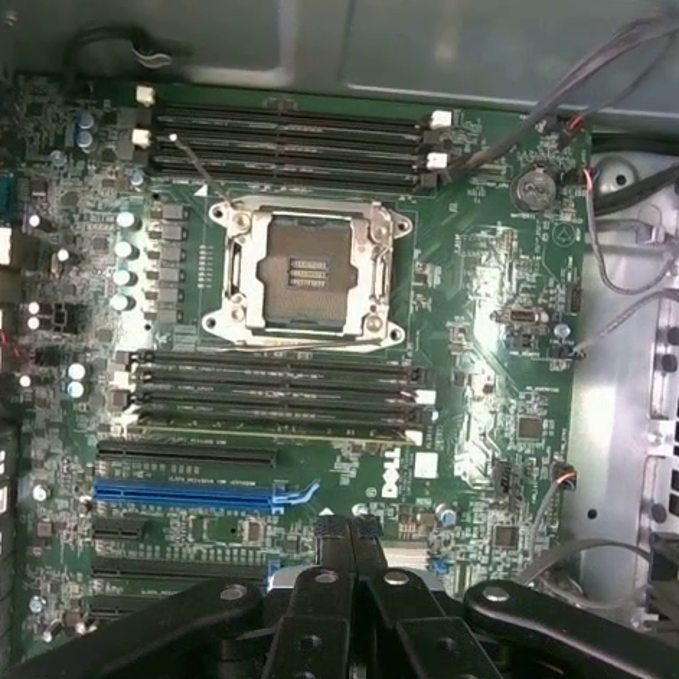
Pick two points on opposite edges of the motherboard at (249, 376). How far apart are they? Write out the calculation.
Real span ~ 29.0 cm
Edges: (10, 365), (570, 393)
Span in pixels = sqrt((570 - 10)**2 + (393 - 365)**2) = 561 px
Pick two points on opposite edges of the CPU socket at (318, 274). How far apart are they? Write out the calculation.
Real span ~ 8.5 cm
Edges: (224, 268), (391, 279)
Span in pixels = sqrt((391 - 224)**2 + (279 - 268)**2) = 167 px
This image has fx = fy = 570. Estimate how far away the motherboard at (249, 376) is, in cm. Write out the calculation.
Distance from the camera = focal length * real span / span in pixels = 570 * 29.0 / 561 = 29.5 cm
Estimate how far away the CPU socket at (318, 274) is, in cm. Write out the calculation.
Distance from the camera = focal length * real span / span in pixels = 570 * 8.5 / 167 = 29.0 cm
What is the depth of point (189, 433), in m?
0.29
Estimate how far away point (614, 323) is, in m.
0.29
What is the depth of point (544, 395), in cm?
29.7
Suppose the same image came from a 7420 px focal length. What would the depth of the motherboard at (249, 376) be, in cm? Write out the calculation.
Distance from the camera = focal length * real span / span in pixels = 7420 * 29.0 / 561 = 383.6 cm
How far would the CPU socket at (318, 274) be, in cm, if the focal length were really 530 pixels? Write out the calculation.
Distance from the camera = focal length * real span / span in pixels = 530 * 8.5 / 167 = 27.0 cm
